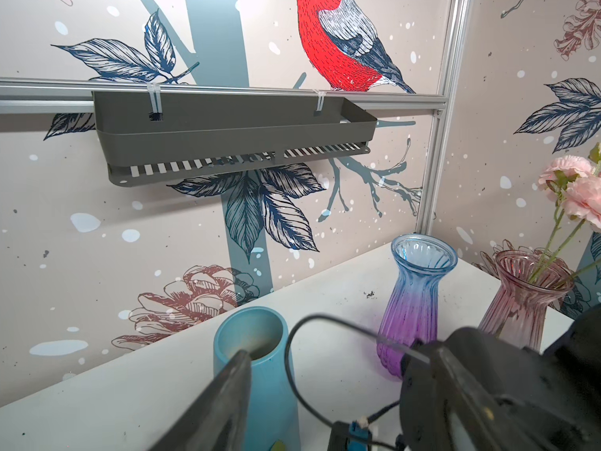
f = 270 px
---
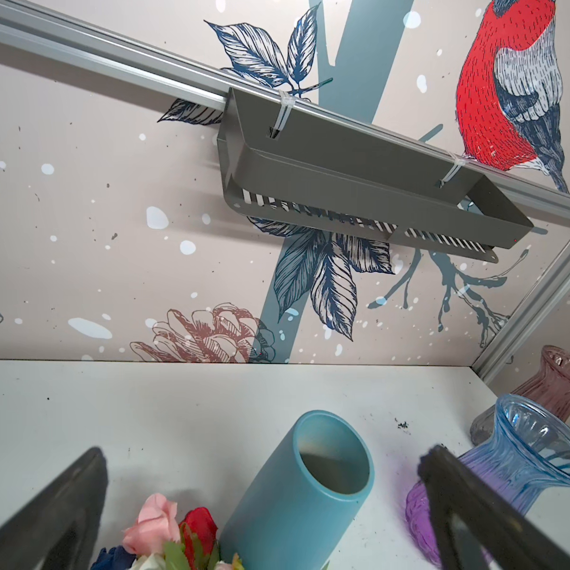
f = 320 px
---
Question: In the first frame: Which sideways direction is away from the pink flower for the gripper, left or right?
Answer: left

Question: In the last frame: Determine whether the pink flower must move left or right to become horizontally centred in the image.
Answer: right

